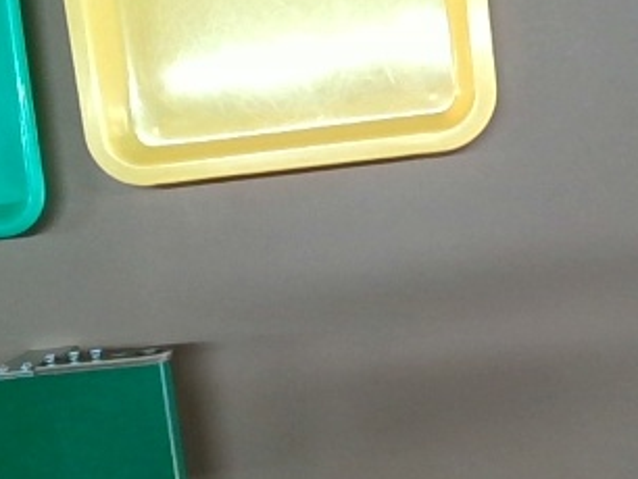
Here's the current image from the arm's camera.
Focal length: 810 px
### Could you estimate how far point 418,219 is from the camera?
53.8cm

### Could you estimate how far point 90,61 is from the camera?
52.8cm

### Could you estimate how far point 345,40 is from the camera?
53.2cm

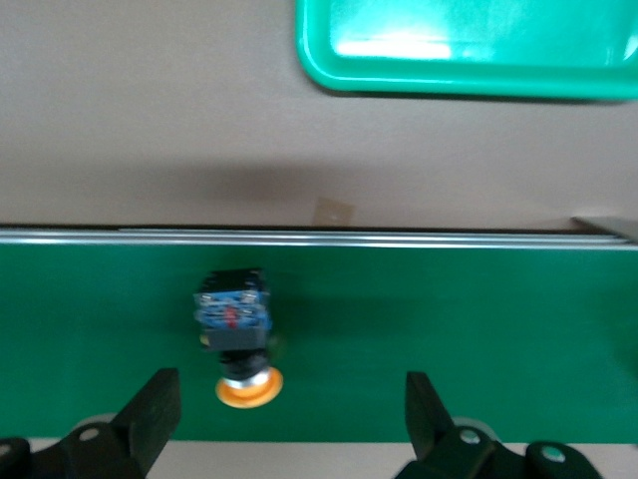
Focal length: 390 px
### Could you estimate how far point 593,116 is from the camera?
27.4cm

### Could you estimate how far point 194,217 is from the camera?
29.6cm

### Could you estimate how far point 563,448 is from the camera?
9.6cm

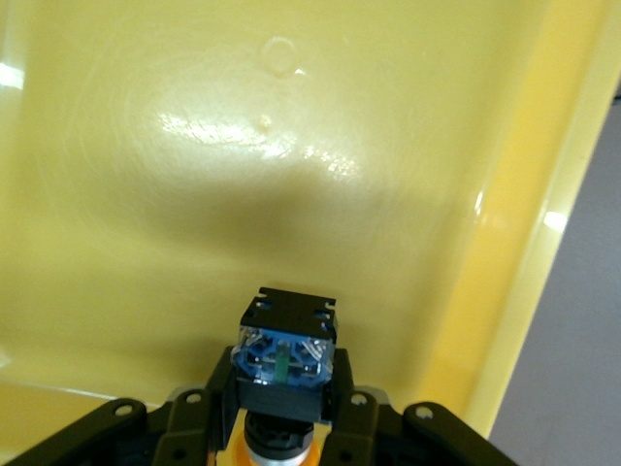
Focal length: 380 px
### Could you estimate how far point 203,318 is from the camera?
17.8cm

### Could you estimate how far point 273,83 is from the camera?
16.4cm

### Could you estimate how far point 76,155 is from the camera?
16.0cm

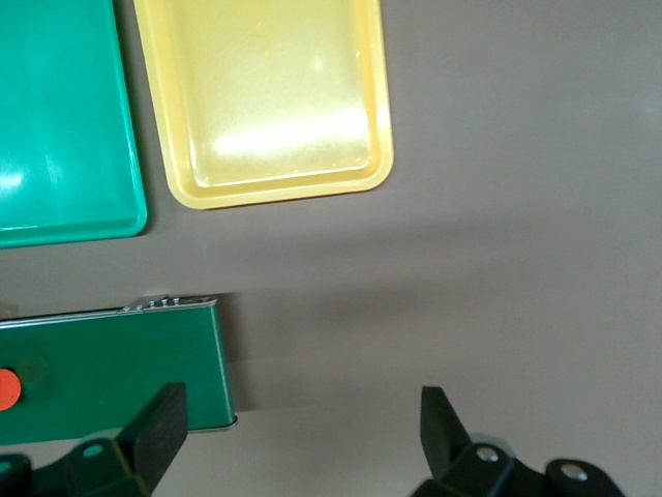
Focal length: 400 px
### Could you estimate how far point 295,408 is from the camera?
54.2cm

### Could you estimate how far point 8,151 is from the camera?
49.3cm

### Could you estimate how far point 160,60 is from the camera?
45.1cm

